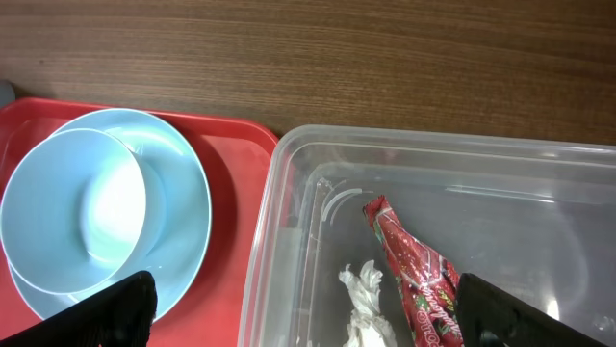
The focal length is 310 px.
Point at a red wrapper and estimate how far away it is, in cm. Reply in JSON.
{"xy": [424, 273], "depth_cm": 21.3}
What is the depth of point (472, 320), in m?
0.086
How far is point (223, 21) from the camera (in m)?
0.291
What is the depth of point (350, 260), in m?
0.238
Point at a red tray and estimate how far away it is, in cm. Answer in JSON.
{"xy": [234, 144], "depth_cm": 26.6}
